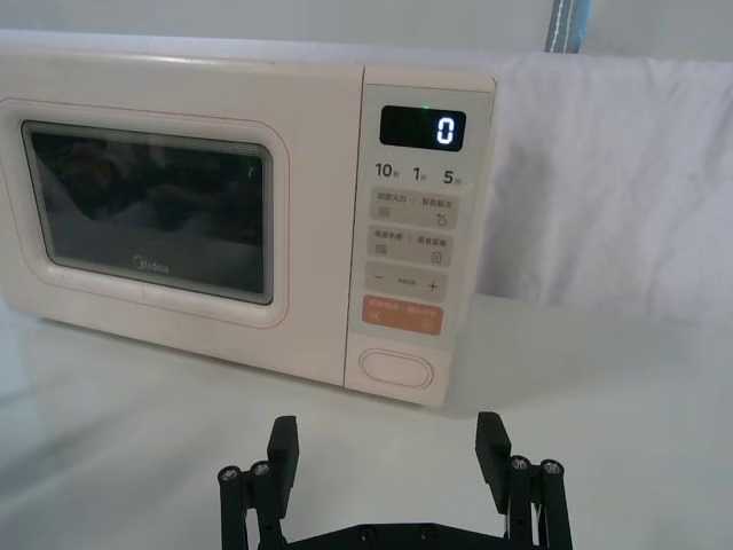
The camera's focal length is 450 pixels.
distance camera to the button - 35.1 centimetres
